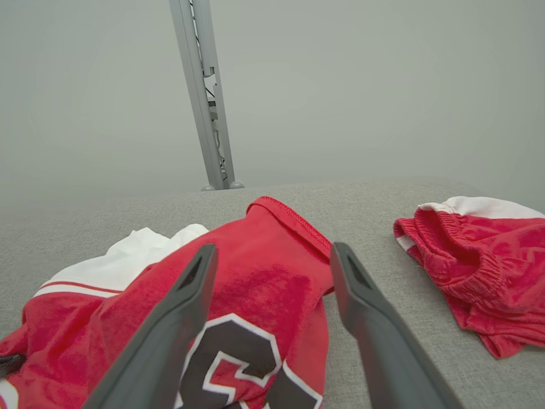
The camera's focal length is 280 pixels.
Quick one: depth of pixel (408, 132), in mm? The z-distance from the camera to pixel (408, 132) is 692 mm.
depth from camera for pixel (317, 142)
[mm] The distance between the lens and pixel (317, 142) is 694 mm.
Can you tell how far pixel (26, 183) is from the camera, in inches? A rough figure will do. Pixel (26, 183) is at a depth of 27 in.
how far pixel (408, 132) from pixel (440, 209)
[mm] Measured in 3D, the distance from pixel (408, 132) to pixel (440, 209) is 519 mm.
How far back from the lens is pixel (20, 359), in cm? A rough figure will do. Along the camera's viewing axis, pixel (20, 359) is 17 cm out.
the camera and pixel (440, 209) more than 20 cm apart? yes
